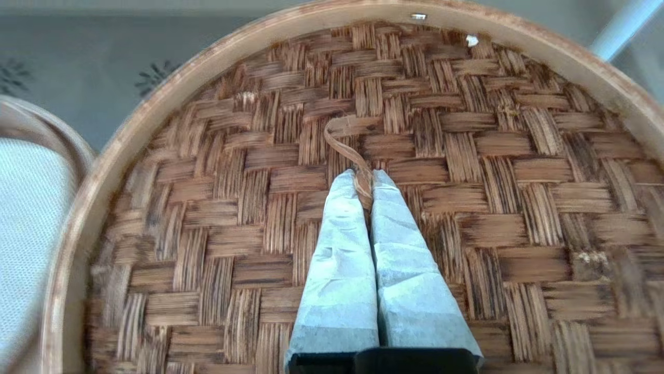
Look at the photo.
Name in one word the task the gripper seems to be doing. Grasping
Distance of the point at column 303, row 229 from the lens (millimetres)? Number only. 153
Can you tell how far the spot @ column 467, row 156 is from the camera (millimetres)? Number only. 158
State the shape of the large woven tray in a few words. Round and shallow
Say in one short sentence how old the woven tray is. I can't tell the tray's age from this photo.
